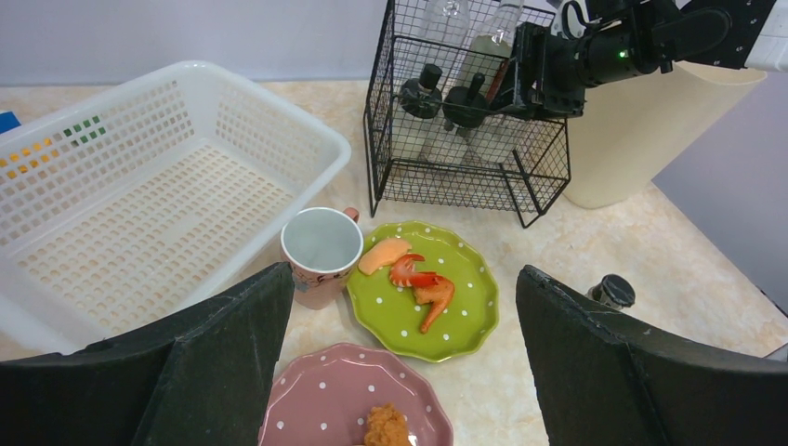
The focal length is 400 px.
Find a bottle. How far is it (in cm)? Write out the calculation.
Position in the image: (419, 98)
Opposite edges: (400, 158), (431, 64)
Size in pixels = √((431 - 400)² + (158 - 64)²) = 99 px
Actual size ≈ 13.4 cm
Depth = focal length · actual size / size in pixels = 400 · 13.4 / 99 = 54.1 cm
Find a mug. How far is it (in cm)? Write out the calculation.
Position in the image: (321, 237)
Opposite edges: (321, 207), (321, 308)
Size in pixels = 308 - 207 = 101 px
Actual size ≈ 11.3 cm
Depth = focal length · actual size / size in pixels = 400 · 11.3 / 101 = 44.8 cm
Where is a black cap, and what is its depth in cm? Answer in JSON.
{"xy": [430, 72], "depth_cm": 50.8}
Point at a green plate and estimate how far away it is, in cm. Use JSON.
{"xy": [387, 310], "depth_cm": 47.4}
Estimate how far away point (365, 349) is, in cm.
42.4
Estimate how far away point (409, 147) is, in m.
0.571
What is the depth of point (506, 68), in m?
0.557
